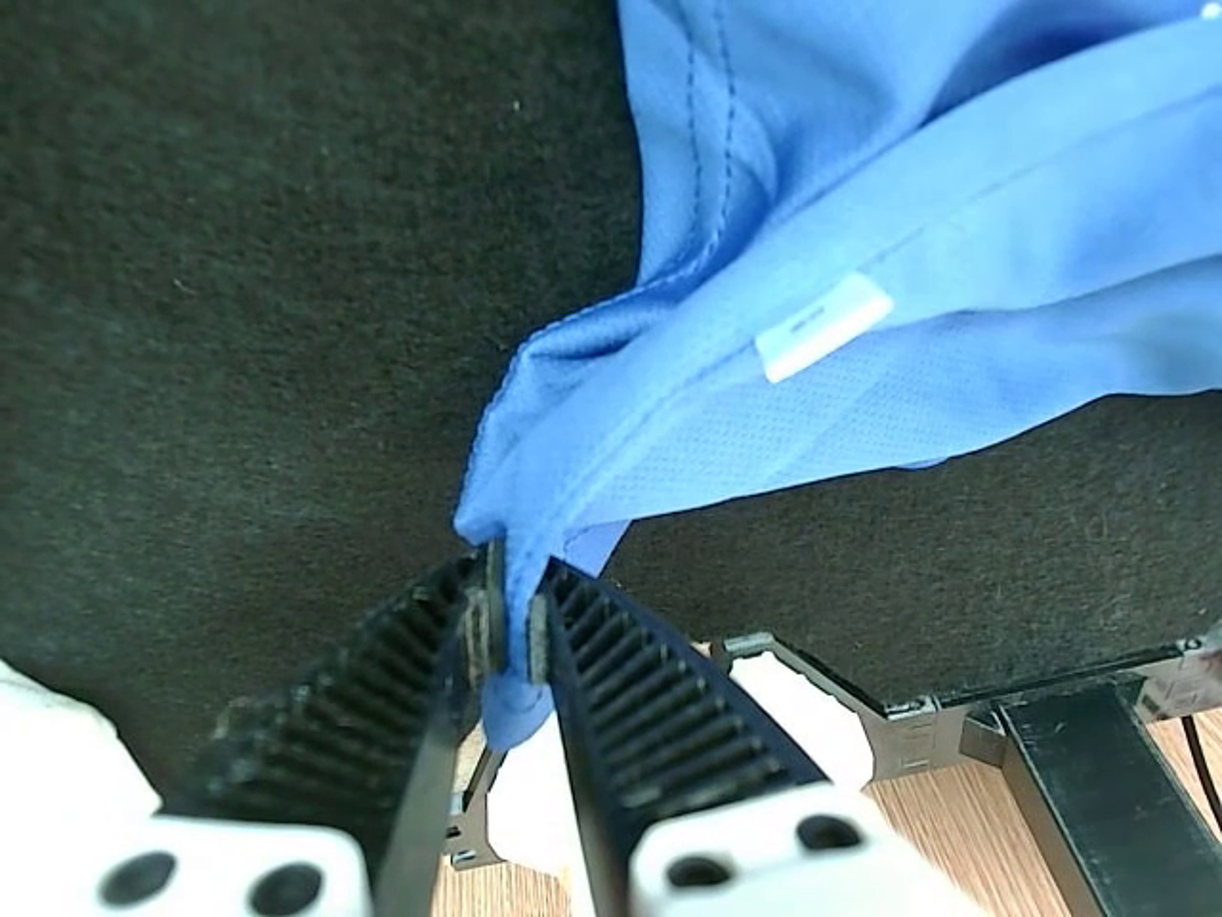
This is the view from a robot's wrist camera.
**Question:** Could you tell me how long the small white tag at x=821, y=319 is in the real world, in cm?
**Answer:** 2.2

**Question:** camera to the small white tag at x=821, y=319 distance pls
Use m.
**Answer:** 0.138

